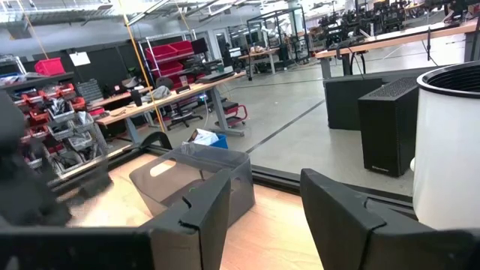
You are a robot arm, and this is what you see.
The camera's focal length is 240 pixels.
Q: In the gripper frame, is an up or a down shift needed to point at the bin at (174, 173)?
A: down
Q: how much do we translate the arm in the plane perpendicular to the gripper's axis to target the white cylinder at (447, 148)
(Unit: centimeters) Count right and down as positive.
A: (9, -1)
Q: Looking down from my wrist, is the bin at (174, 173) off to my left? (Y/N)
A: Y.
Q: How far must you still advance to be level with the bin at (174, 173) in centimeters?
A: 33
